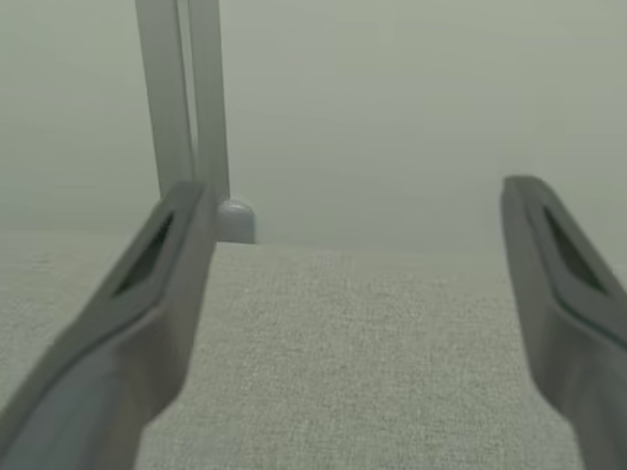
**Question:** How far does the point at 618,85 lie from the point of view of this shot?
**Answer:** 653 millimeters

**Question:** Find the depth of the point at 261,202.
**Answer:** 768 millimeters

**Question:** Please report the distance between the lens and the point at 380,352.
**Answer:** 361 millimeters

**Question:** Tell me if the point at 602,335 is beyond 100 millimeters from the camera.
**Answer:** no

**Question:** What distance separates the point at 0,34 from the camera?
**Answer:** 702 millimeters

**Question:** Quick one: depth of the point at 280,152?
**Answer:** 733 millimeters

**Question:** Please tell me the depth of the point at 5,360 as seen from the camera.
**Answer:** 355 millimeters

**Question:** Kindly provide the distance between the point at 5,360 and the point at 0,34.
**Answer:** 463 millimeters

